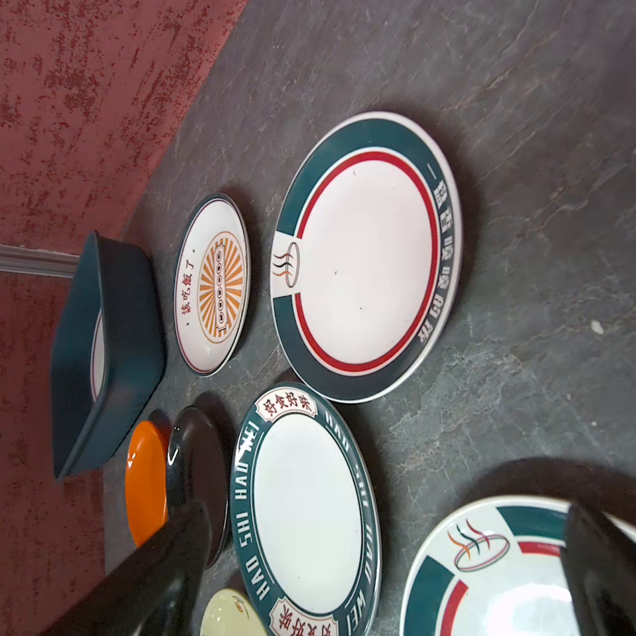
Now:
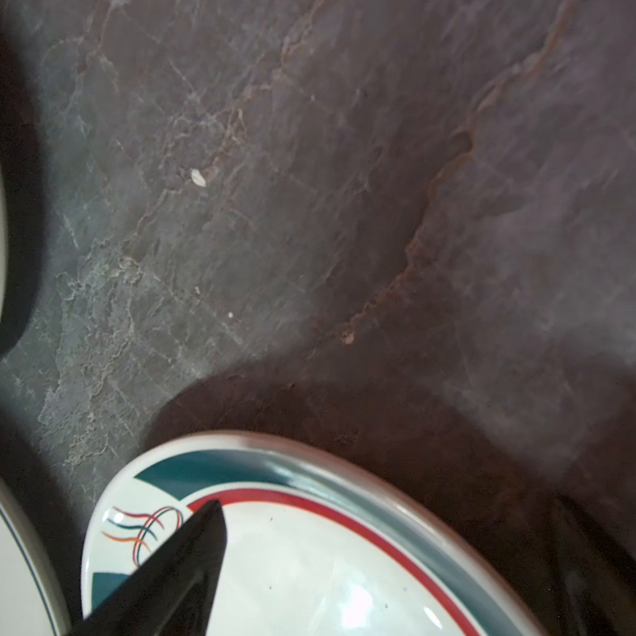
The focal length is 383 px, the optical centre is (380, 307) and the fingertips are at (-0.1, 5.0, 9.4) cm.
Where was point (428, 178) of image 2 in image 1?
out of view
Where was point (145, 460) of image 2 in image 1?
[511, 501]
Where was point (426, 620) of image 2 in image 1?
out of view
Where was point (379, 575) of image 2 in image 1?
out of view
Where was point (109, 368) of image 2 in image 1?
[466, 419]
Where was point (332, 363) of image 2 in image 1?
out of view
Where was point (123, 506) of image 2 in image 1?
[472, 522]
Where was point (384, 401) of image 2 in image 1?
out of view
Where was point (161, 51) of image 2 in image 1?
[594, 244]
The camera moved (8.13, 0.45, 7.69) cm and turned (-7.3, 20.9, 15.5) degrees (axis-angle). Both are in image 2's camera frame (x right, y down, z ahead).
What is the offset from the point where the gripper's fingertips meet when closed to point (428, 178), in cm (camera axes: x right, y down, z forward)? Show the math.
Match in image 1: out of view, so can't triangulate
Estimated depth ≈ 9.2 cm
Right of the camera ≈ 1.2 cm
Down from the camera ≈ -2.9 cm
From the fingertips = (right, down, depth) - fingertips = (1.2, -2.9, 9.2) - (-0.1, 5.0, 9.4) = (1.3, -7.9, -0.2) cm
Between the fingers? no
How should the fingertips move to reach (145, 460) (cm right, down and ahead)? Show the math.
Match in image 1: (511, 501)
Lens distortion: small
With the camera's turn undone = (511, 501) rotated by (7.3, -20.9, -15.5) degrees = (400, 413)
Disparity in x = 400 - 145 = 255 px
Pixels from centre = 400 - 380 = 20 px
Depth = (focal length × move right - pixels from centre × move ahead) / disparity = (383 × 8.13 - 20 × 7.69) / 255 = (3113.79 - 153.8) / 255 = 2959.99 / 255 = 11.6 cm
Right of the camera ≈ -7.1 cm
Down from the camera ≈ 4.4 cm
From the fingertips = (right, down, depth) - fingertips = (-7.1, 4.4, 11.6) - (-0.1, 5.0, 9.4) = (-7.0, -0.6, 2.2) cm
Between the fingers? no
